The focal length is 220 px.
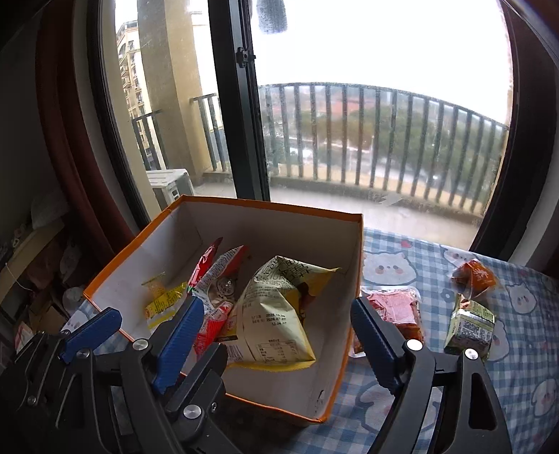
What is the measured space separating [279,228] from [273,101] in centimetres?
42.1

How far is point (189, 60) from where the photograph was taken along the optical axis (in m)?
1.758

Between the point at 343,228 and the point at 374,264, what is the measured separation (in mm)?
122

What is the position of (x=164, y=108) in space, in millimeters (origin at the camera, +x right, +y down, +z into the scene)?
(-1278, -1362, 1976)

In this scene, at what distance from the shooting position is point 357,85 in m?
0.441

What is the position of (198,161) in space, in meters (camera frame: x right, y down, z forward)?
(-0.946, -0.781, 2.411)

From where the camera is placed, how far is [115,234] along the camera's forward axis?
1008 mm

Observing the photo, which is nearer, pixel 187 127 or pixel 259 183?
pixel 259 183

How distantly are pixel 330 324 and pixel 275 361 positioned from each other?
0.383 ft

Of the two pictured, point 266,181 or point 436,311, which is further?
point 266,181

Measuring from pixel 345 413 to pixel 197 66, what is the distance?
2.802 m

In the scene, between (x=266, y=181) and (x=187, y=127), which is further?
(x=187, y=127)

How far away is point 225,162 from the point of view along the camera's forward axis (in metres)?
2.476

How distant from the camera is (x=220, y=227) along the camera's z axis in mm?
370

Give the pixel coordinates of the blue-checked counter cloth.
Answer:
[521,357]

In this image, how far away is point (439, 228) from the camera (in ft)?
1.856

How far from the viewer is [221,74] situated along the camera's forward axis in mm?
466

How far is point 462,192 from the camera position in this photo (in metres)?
0.468
